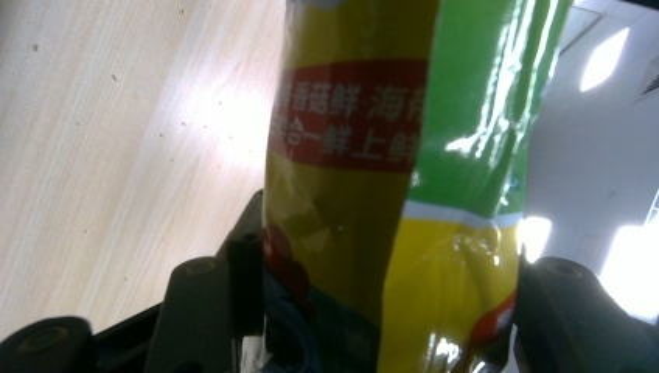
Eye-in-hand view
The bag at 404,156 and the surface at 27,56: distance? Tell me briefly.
It comes to 167 millimetres.
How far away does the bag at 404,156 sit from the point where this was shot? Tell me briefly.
Approximately 54 millimetres.
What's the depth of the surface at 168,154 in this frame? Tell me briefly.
243 millimetres, roughly.
